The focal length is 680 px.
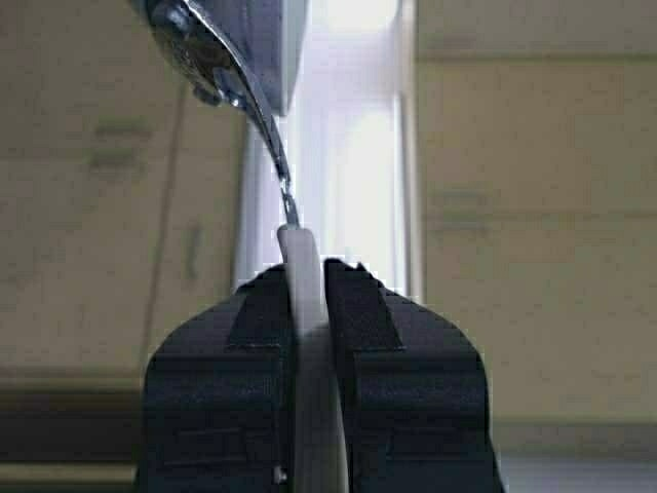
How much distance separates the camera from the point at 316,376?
4.69 inches

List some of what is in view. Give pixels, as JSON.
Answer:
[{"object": "handle", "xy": [299, 255]}]
